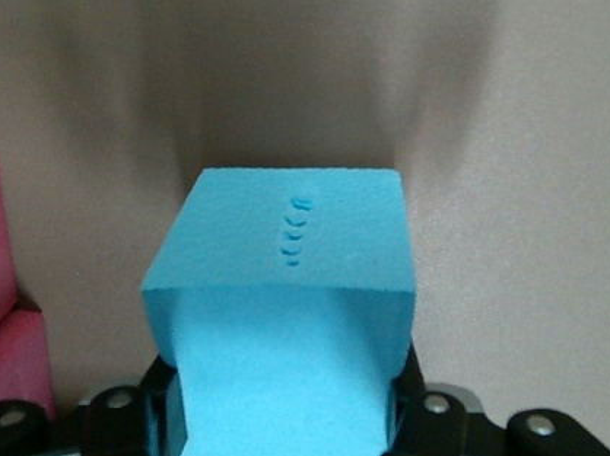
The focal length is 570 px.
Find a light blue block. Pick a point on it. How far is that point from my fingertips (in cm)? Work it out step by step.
Where the fingertips would meet: at (293, 371), depth: about 16.4 cm
Light blue block: at (280, 281), depth: about 11.6 cm
Forward = object depth - fingertip depth = 11.6 - 16.4 = -4.8 cm
Right of the fingertips: about 0.1 cm
Down from the fingertips: about -3.7 cm
Straight-line distance = sqrt(forward^2 + right^2 + down^2) = sqrt((-4.8)^2 + 0.1^2 + (-3.7)^2) = 6.1 cm
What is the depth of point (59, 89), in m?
0.171
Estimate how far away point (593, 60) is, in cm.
16.0
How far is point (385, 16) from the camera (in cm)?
15.8
